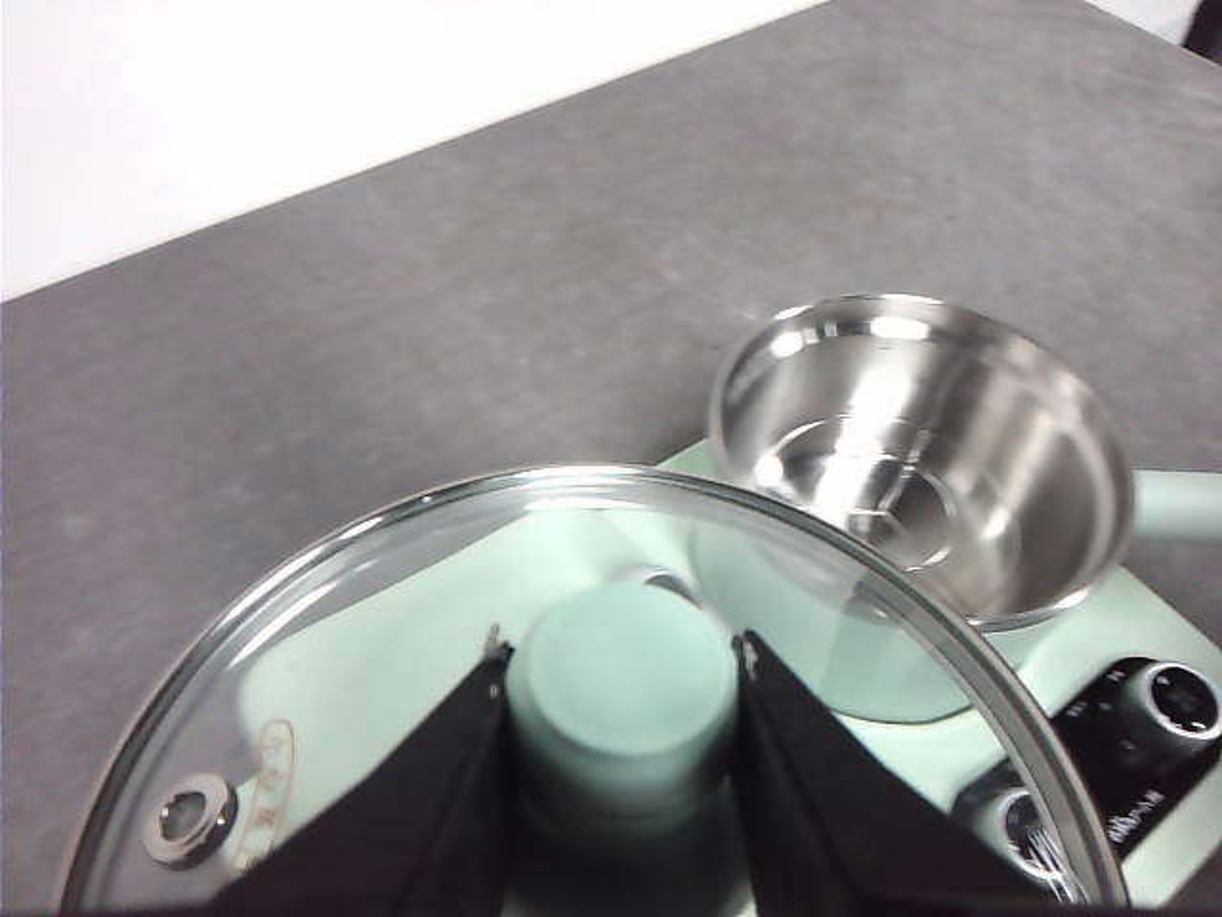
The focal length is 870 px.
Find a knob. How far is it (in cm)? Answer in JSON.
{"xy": [1169, 711], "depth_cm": 33.7}
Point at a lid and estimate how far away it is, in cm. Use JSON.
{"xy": [337, 654], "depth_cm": 16.1}
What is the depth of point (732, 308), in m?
0.573
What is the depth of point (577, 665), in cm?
10.9
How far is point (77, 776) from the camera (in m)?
0.383
